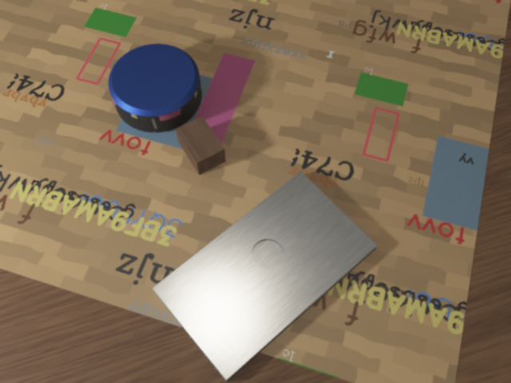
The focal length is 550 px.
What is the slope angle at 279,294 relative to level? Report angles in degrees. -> 0
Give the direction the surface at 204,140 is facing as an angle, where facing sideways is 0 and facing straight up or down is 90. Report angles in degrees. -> 90
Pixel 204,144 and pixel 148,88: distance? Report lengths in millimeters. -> 75
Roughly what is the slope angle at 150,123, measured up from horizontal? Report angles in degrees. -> 90
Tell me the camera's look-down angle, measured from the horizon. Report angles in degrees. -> 63
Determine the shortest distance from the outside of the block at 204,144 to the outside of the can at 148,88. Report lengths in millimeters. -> 12
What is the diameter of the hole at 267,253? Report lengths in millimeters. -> 26
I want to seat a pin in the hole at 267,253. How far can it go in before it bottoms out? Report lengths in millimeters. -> 3
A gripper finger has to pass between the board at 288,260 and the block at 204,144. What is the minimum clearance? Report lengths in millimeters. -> 56
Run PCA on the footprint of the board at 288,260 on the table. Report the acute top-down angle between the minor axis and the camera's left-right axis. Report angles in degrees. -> 49
